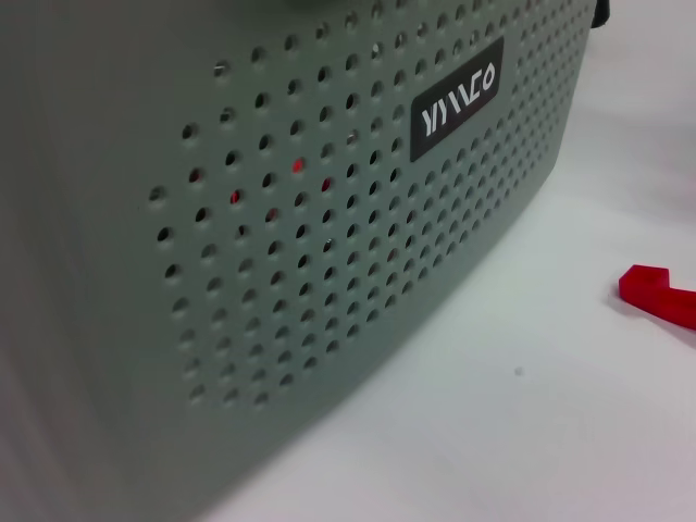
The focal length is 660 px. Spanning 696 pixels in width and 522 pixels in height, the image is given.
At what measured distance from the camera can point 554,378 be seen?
26.1 centimetres

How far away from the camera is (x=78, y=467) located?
0.520ft

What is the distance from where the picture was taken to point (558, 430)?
9.52 inches

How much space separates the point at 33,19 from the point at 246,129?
0.054 meters

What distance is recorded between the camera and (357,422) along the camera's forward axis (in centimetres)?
24.5

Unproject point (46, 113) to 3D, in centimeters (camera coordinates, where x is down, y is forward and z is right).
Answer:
(-2.5, 11.1, -4.9)

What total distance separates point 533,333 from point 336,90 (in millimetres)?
159

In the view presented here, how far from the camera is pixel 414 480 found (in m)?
0.226

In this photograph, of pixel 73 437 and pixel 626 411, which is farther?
pixel 626 411

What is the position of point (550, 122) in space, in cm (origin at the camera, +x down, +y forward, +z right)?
(-6.8, 31.8, 10.0)

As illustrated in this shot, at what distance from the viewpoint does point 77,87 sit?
113 mm

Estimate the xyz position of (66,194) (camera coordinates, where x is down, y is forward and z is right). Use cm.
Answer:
(-1.3, 12.1, -5.0)

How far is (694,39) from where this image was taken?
1.853 ft

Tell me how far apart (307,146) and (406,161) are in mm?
49

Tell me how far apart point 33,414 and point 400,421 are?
0.137 metres

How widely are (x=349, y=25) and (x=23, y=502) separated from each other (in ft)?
0.472

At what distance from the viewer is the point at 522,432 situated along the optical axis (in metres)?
0.241

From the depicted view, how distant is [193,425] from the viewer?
17.9cm

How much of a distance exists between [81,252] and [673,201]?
0.330 m

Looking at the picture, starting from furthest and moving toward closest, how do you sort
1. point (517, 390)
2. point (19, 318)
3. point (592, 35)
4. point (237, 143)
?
point (592, 35) > point (517, 390) > point (237, 143) > point (19, 318)

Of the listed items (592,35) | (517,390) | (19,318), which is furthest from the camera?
(592,35)

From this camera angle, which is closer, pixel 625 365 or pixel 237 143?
pixel 237 143
